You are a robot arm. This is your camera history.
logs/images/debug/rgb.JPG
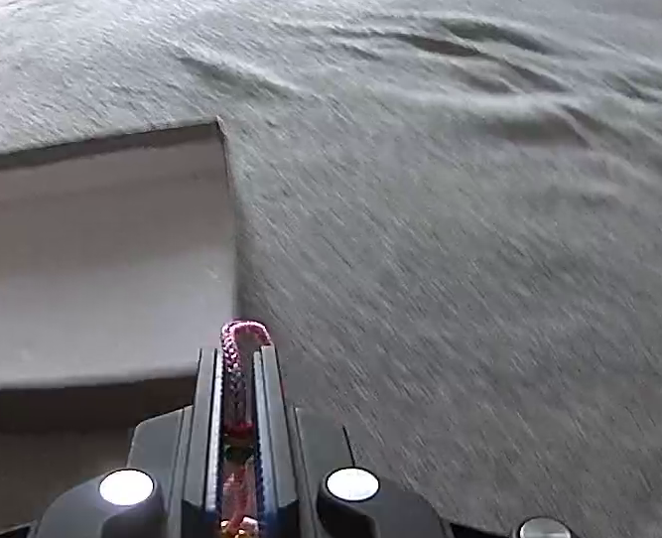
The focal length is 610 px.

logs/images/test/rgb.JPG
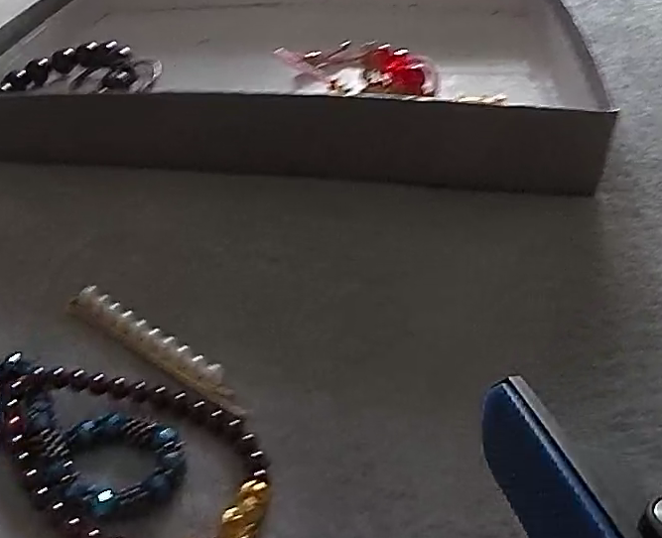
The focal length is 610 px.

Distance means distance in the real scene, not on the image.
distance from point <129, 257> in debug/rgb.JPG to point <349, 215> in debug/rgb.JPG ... 12.1cm
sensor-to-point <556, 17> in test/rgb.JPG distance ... 27.8cm
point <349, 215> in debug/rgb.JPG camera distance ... 32.7cm
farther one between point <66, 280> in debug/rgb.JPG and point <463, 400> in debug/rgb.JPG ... point <66, 280> in debug/rgb.JPG
